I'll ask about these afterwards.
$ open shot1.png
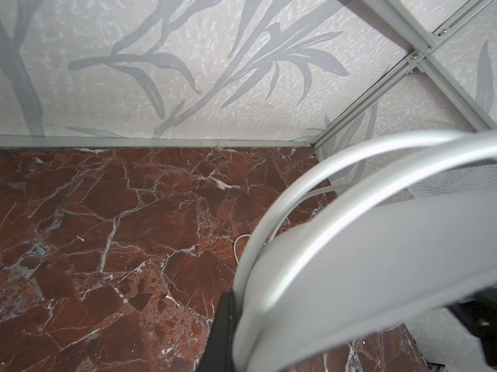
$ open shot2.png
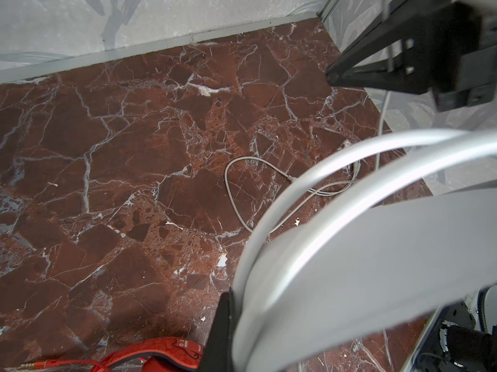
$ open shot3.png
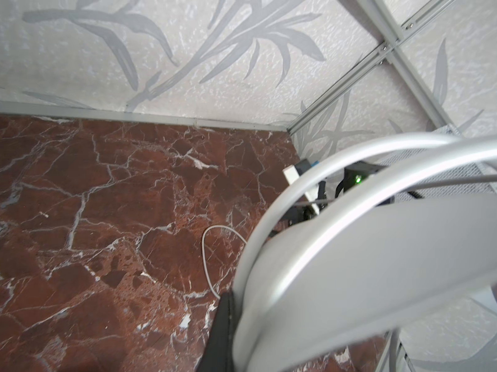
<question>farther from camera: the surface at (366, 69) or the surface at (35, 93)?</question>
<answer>the surface at (366, 69)</answer>
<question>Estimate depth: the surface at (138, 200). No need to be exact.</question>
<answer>37 cm</answer>
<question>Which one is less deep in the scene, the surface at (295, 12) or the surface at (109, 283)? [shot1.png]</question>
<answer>the surface at (109, 283)</answer>
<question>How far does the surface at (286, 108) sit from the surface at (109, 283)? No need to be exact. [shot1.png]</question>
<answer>55 cm</answer>
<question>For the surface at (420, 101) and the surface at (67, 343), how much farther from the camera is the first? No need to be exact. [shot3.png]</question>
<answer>33 cm</answer>
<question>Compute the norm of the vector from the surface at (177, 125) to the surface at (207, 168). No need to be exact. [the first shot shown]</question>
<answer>11 cm</answer>
